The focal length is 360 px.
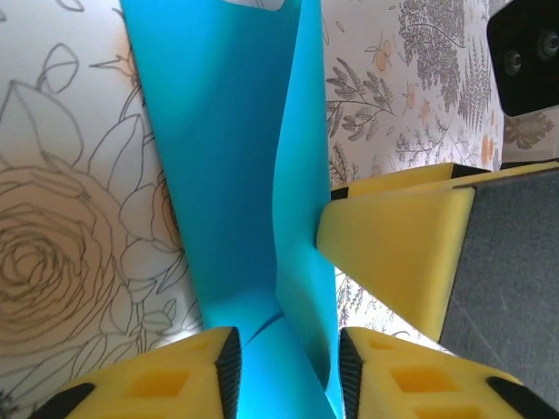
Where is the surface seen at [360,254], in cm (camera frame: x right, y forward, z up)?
(2.1, 9.3, -1.2)

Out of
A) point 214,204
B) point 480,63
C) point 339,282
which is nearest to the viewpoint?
point 214,204

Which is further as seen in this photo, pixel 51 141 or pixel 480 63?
pixel 480 63

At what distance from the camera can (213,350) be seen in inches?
2.99

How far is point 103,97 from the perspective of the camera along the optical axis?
0.080 meters

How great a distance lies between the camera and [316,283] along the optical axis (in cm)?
12.0

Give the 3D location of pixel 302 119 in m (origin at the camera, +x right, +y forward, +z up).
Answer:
(0.007, 0.115, 0.029)

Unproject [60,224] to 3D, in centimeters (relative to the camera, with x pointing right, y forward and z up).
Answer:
(-4.7, 7.5, -0.3)

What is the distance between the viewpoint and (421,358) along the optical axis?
7.0 cm

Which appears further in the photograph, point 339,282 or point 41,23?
point 339,282

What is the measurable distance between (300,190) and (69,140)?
0.217 ft

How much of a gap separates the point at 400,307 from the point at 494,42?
123mm

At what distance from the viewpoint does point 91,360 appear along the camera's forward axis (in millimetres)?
82

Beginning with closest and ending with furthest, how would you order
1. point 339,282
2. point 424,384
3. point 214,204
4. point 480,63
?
1. point 424,384
2. point 214,204
3. point 339,282
4. point 480,63

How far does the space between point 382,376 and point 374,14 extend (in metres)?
0.176

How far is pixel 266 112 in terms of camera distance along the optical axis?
0.111 meters

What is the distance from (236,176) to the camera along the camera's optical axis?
10.6 centimetres

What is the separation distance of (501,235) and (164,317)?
8.6 cm

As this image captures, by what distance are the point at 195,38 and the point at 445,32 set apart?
0.825 feet

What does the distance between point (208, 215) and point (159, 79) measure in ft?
0.124

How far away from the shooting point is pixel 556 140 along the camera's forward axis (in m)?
0.535

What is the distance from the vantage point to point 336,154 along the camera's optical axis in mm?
159

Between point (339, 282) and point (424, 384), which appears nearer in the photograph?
point (424, 384)
